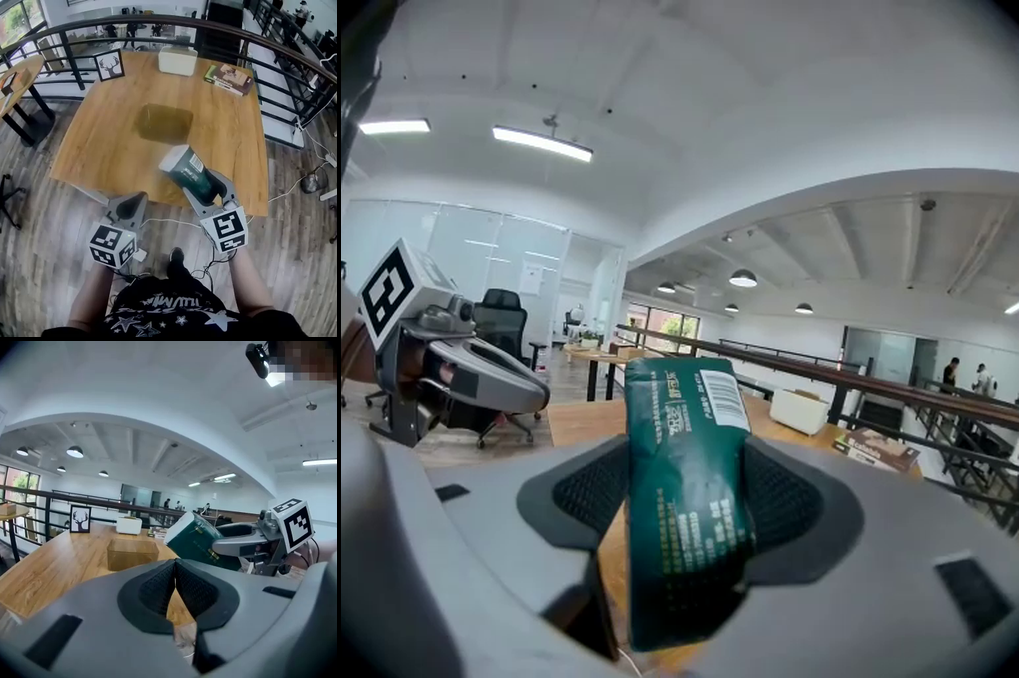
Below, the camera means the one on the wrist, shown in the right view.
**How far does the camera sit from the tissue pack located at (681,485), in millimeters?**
81 mm

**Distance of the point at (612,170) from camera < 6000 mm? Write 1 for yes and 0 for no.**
1

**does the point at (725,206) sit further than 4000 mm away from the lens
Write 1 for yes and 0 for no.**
0

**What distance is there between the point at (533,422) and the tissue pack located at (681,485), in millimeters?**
2162 mm

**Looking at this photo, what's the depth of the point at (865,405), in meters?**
3.817 m

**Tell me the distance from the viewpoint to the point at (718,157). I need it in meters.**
1.871 m

